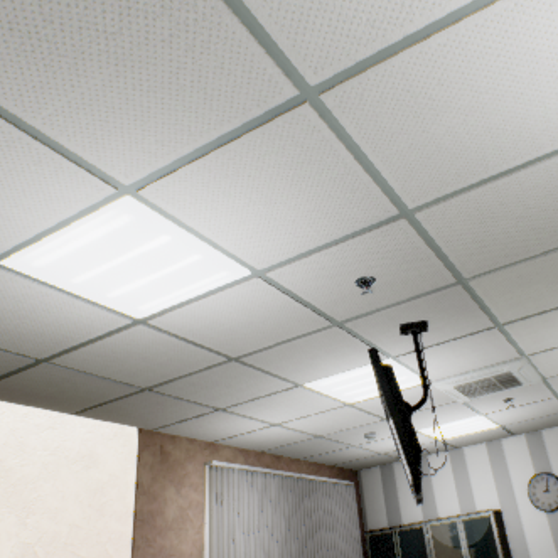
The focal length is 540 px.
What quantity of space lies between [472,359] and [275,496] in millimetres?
3824

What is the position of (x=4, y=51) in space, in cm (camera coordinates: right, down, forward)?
(-91, -77, 198)

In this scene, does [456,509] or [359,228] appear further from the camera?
[456,509]

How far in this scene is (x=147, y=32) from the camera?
6.30 feet

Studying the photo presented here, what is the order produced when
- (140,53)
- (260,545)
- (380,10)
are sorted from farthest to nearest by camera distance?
(260,545)
(140,53)
(380,10)

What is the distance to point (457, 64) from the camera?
2.04 m

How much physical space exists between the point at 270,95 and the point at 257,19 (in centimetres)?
32

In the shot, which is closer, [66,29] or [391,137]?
[66,29]

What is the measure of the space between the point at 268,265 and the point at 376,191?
88 cm

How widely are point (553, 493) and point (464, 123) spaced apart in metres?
7.56

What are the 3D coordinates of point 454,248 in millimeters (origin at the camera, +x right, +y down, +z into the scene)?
(1100, -188, 3226)

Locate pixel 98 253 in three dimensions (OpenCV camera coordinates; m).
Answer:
(-0.95, -0.13, 3.09)

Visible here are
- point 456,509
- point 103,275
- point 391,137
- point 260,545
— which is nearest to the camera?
point 391,137

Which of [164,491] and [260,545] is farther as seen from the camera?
[260,545]

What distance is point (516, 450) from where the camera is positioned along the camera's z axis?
8341mm

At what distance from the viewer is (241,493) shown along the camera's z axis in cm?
692

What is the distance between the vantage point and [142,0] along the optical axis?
1821 millimetres

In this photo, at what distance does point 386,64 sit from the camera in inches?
80.3

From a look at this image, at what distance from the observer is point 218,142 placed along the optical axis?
2397 millimetres

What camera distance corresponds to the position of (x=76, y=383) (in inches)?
189

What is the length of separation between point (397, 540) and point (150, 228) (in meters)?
7.55

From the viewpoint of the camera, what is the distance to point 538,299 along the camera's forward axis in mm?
3932

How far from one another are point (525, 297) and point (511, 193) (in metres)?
1.43
